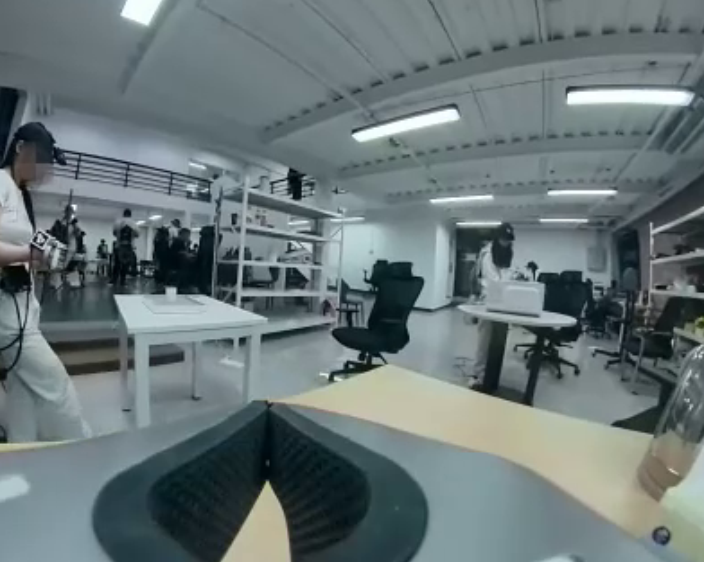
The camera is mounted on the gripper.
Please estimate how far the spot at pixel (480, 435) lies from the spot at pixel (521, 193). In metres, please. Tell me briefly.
Best guess: 5.73 meters.
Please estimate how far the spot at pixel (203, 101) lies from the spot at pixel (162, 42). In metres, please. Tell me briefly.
Best guess: 1.18 meters.
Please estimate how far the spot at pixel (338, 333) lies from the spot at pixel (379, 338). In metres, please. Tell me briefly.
Best guess: 0.35 meters.
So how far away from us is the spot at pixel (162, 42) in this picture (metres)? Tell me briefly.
Somewhere near 1.28 meters.
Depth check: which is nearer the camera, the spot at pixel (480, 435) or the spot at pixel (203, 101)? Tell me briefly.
The spot at pixel (480, 435), it seems.
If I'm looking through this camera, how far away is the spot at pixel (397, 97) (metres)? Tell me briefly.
That's 2.37 meters.
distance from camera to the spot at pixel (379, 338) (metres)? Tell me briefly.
The spot at pixel (379, 338) sits about 2.32 meters away.
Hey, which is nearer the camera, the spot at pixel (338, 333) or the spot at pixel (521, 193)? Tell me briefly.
It's the spot at pixel (338, 333).
